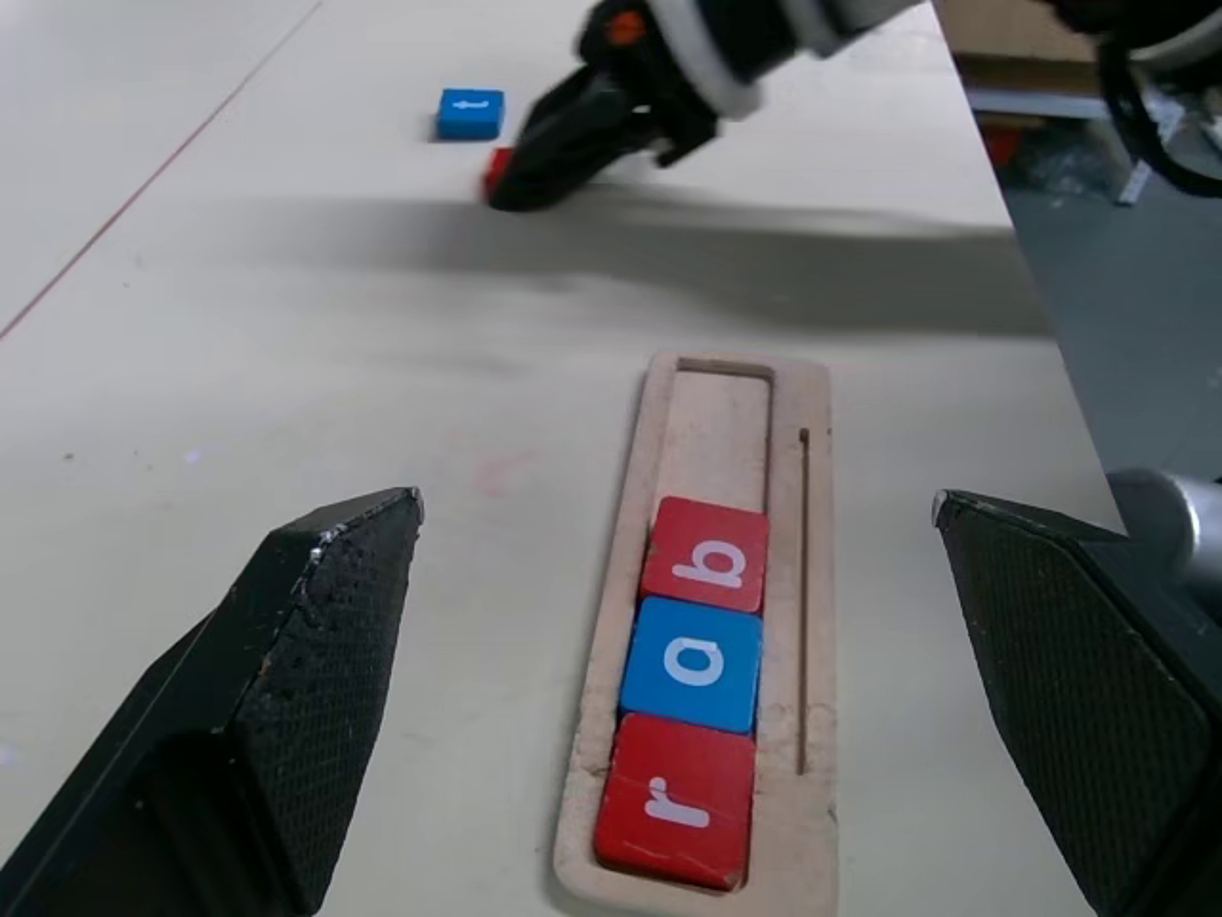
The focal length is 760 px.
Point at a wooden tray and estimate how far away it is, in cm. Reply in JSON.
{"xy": [732, 428], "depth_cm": 24.2}
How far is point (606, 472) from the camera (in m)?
0.233
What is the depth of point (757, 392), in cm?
25.3
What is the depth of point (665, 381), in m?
0.255
